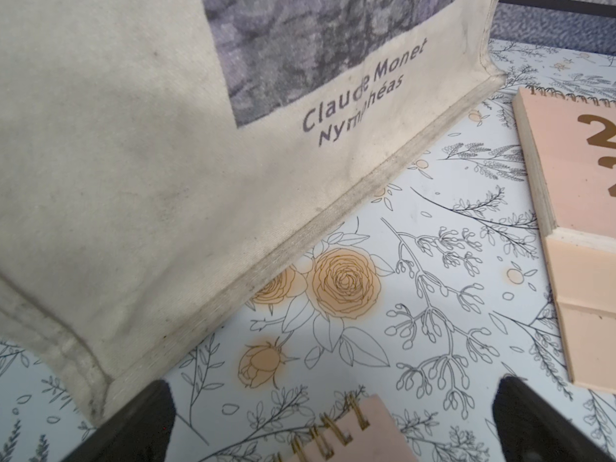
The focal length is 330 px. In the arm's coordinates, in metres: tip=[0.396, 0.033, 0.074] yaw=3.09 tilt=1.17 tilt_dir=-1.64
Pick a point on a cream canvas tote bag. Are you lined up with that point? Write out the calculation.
Cream canvas tote bag: at (58, 115)
Going straight down, the gripper lands at: (324, 422)
Error right in the picture ≈ -0.071 m
Error up in the picture ≈ 0.046 m
Picture right, in the arm's axes = (cos(yaw), sin(yaw)) = (cos(3.09), sin(3.09)) = (-0.999, 0.052)
Picture up, in the arm's axes = (-sin(yaw), cos(yaw)) = (-0.052, -0.999)
Move = error right * picture right + error up * picture up = -0.071 * (-0.999, 0.052) + 0.046 * (-0.052, -0.999) = (0.069, -0.050) m
Goal = tip + move = (0.396, 0.033) + (0.069, -0.050) = (0.465, -0.017) m
Distance to move = sqrt(0.069^2 + (-0.050)^2) = 0.085 m
Lined up (within 0.02 m)? 0.085 >= 0.02, so no
